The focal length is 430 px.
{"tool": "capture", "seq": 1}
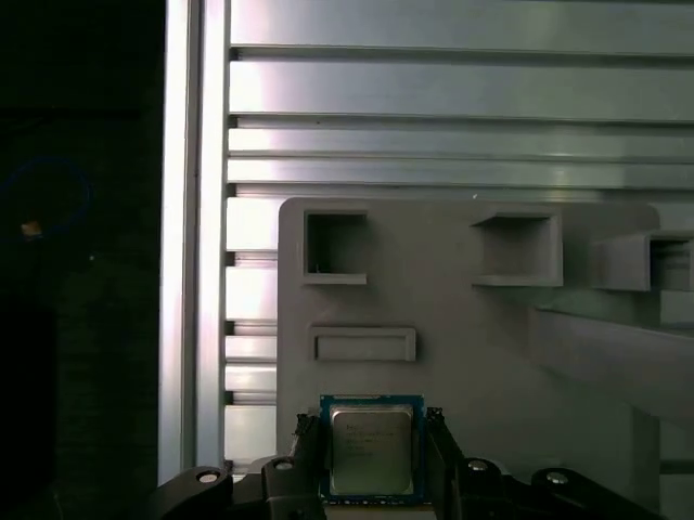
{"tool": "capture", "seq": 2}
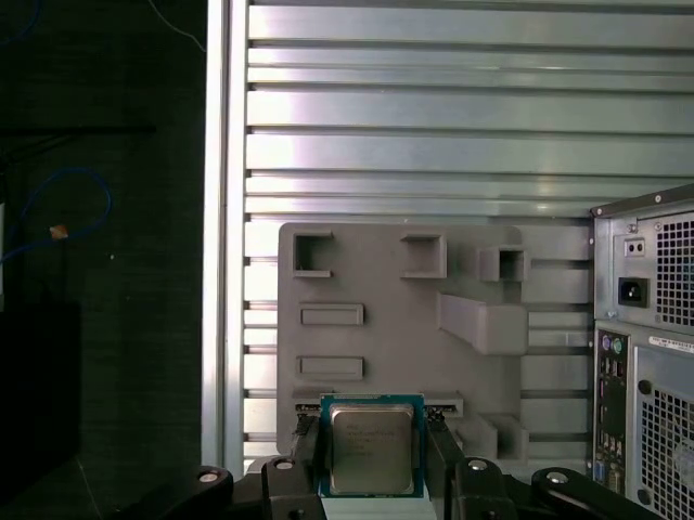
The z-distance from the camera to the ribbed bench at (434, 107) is 15.4 inches.
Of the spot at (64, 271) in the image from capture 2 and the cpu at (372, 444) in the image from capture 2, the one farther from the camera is the spot at (64, 271) in the image from capture 2.
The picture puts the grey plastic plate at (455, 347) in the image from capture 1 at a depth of 9.5 inches.
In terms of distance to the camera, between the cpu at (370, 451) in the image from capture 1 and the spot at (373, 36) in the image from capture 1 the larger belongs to the spot at (373, 36) in the image from capture 1.
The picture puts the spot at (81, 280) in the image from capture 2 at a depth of 48.4 inches.
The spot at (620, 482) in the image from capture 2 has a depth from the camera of 13.6 inches.
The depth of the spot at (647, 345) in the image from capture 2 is 12.4 inches.
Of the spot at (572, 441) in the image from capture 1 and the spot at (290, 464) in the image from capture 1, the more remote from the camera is the spot at (572, 441) in the image from capture 1.
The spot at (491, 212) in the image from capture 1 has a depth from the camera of 8.3 inches.
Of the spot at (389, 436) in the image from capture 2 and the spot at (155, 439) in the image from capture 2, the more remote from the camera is the spot at (155, 439) in the image from capture 2.
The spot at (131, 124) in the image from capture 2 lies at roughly 48.8 inches from the camera.
